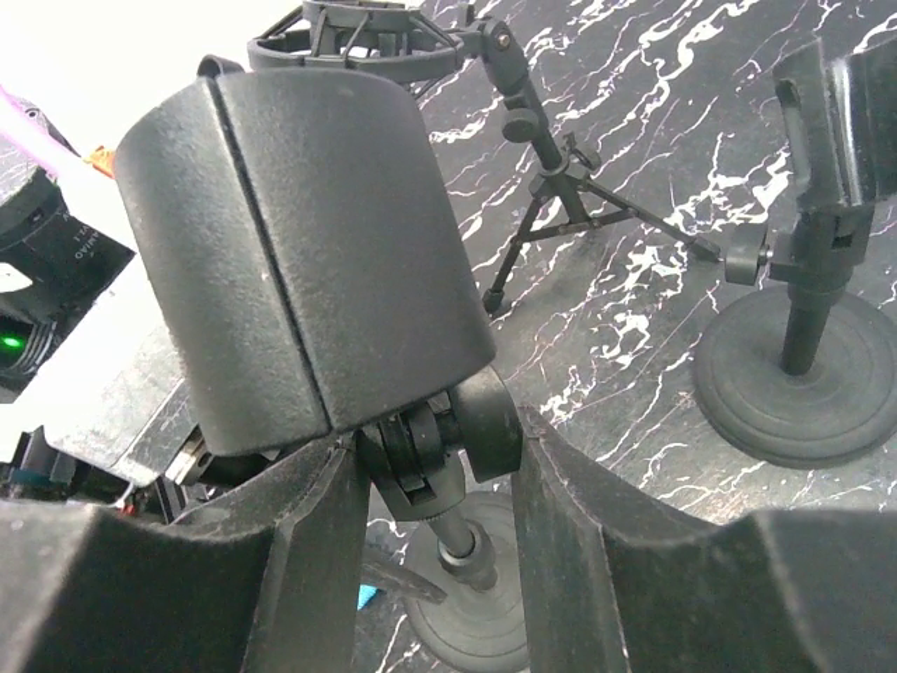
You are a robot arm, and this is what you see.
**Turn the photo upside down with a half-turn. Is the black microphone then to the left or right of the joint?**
right

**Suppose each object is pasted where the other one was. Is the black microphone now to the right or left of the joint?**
right

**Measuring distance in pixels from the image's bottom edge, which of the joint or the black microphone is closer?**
the joint

